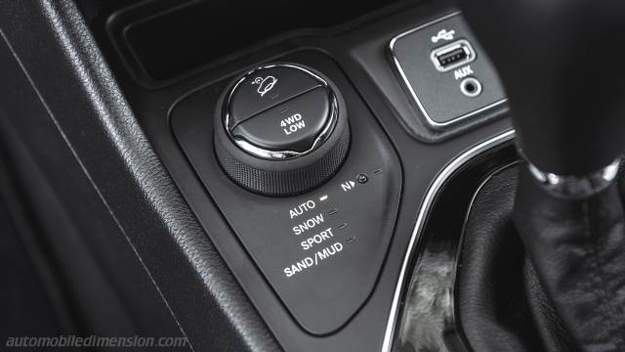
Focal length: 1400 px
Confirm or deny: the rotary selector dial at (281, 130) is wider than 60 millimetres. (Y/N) N.
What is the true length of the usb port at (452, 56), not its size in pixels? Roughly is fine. Roughly 15 millimetres.
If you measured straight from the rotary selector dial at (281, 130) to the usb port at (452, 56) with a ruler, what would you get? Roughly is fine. Looks like 78 millimetres.
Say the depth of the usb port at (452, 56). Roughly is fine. Roughly 502 millimetres.
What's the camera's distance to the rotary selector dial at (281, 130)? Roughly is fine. It's 461 millimetres away.
